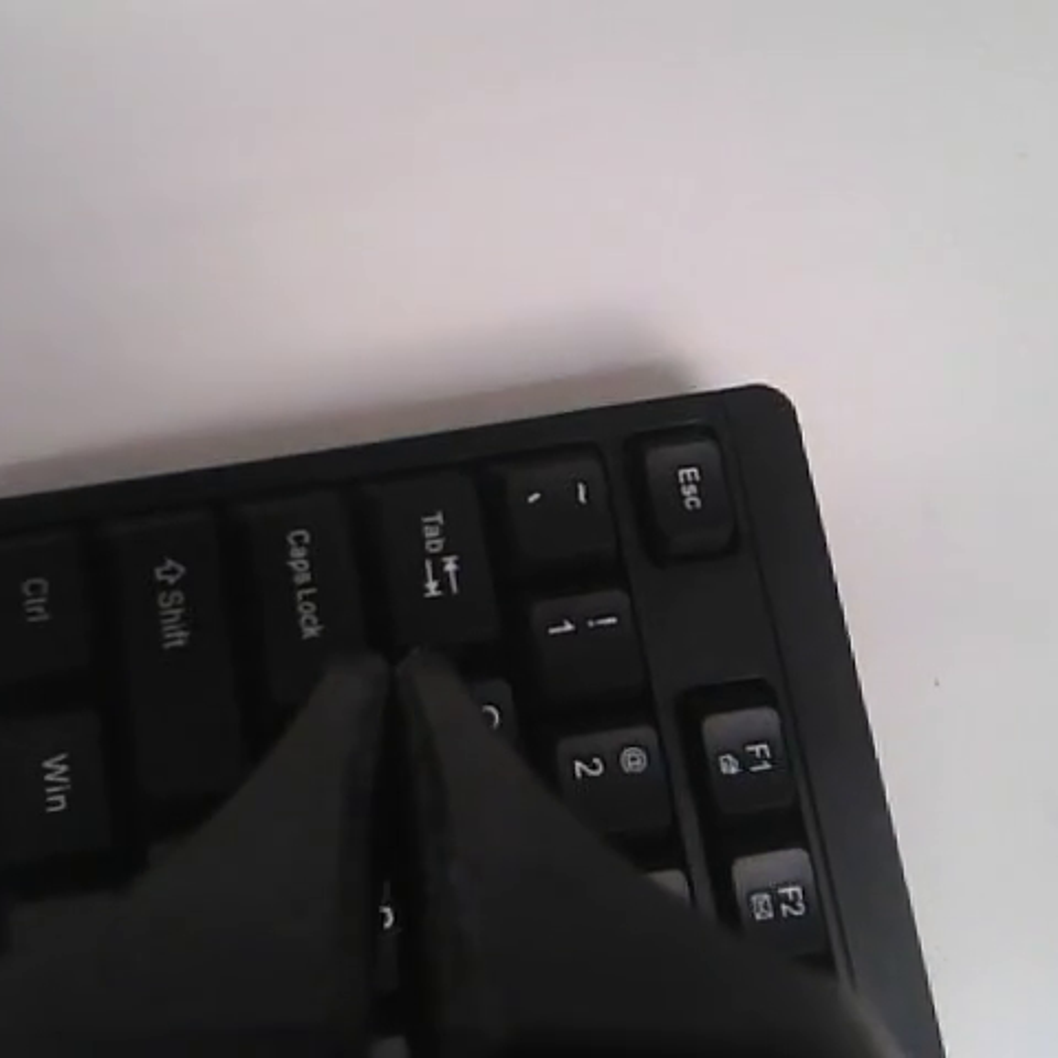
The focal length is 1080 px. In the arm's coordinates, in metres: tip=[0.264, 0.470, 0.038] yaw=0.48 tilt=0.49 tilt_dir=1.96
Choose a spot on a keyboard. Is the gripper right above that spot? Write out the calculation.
Keyboard: pixel (93, 655)
Going straight down, the gripper lands at: (362, 740)
Gap right in the picture ~ -0.040 m
Gap up in the picture ~ 0.013 m
Picture right, in the arm's axes = (cos(yaw), sin(yaw)) = (cos(0.48), sin(0.48)) = (0.887, 0.462)
Picture up, in the arm's axes = (-sin(yaw), cos(yaw)) = (-0.462, 0.887)
Move = gap right * picture right + gap up * picture up = -0.040 * (0.887, 0.462) + 0.013 * (-0.462, 0.887) = (-0.041, -0.007) m
Goal = tip + move = (0.264, 0.470) + (-0.041, -0.007) = (0.223, 0.463) m
Distance to move = sqrt((-0.041)**2 + (-0.007)**2) = 0.042 m
Lined up (within 0.02 m)? 0.042 >= 0.02, so no
